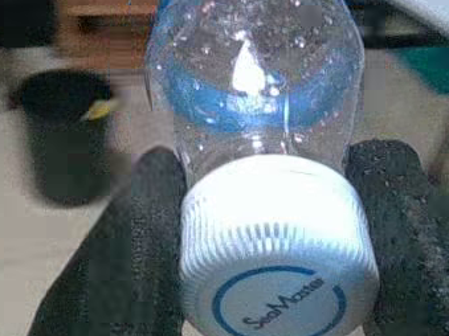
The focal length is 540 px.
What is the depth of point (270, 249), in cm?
6.7
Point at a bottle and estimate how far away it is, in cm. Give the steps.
Position in the image: (256, 53)
Edge pixels: (174, 124), (357, 113)
Apparent size = √((357 - 174)² + (124 - 113)²) = 183 px
Real size ≈ 3.1 cm
Distance = focal length × real size / apparent size = 540 × 3.1 / 183 = 9.1 cm
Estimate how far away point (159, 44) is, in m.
0.106
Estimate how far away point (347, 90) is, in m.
0.090
